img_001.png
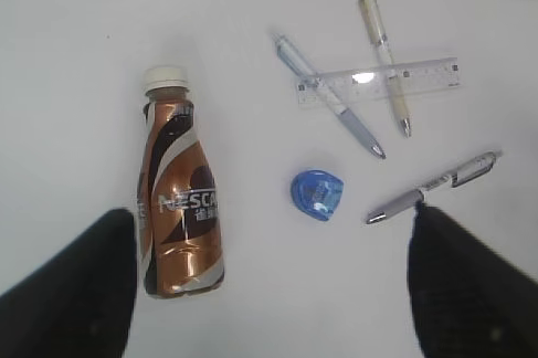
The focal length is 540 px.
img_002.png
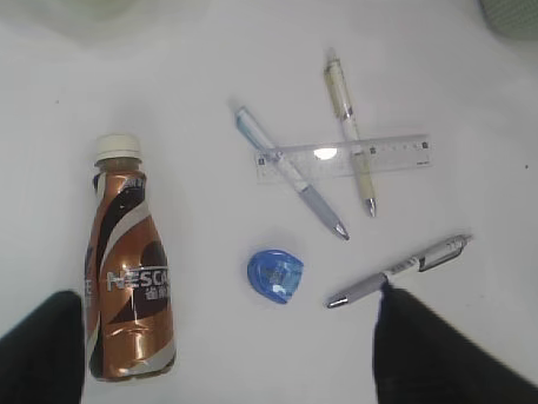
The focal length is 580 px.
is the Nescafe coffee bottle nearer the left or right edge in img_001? left
